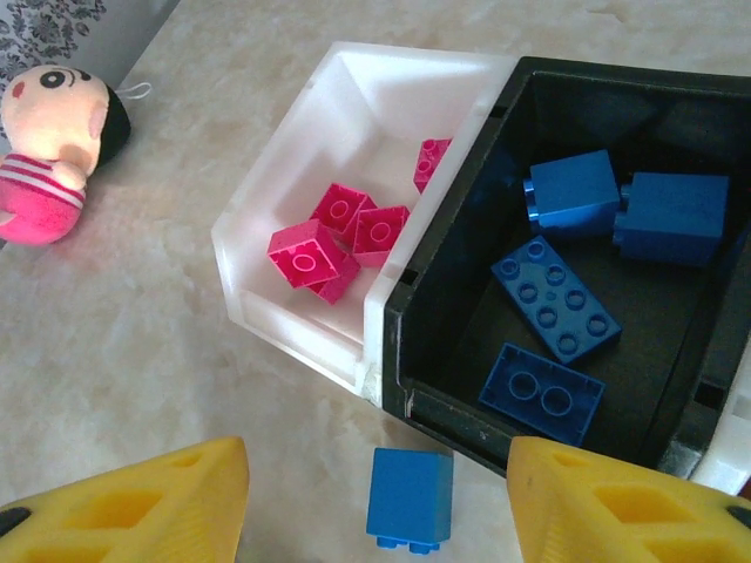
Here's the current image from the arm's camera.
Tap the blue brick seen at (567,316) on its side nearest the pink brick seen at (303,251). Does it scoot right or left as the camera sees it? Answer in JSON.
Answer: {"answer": "right"}
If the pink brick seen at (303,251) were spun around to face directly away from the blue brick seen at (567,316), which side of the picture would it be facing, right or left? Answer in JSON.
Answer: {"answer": "left"}
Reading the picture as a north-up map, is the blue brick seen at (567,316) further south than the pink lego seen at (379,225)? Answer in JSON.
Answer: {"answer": "yes"}
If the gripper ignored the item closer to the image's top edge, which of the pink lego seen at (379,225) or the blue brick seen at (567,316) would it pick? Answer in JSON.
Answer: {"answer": "the blue brick"}
